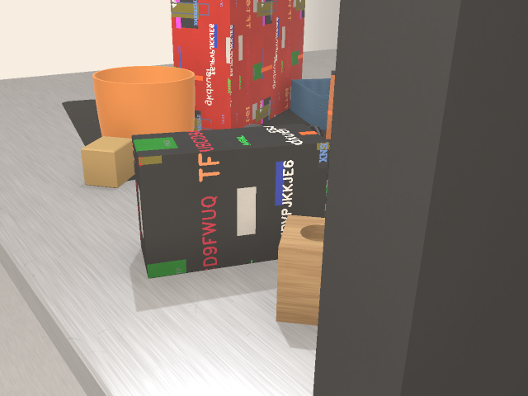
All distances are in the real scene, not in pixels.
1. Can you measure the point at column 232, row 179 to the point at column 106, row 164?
about 0.203 m
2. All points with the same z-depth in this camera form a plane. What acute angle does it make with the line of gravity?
about 23 degrees
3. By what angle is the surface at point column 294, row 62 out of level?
about 90 degrees
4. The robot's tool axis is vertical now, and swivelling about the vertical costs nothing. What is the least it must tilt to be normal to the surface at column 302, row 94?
about 90 degrees
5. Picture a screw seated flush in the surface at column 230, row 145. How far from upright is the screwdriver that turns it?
about 2 degrees
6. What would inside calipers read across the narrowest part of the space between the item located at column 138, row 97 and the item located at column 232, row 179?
about 0.174 m
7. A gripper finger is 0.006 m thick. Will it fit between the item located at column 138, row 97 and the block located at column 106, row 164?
yes
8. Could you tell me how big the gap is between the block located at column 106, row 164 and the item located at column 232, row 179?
about 0.128 m
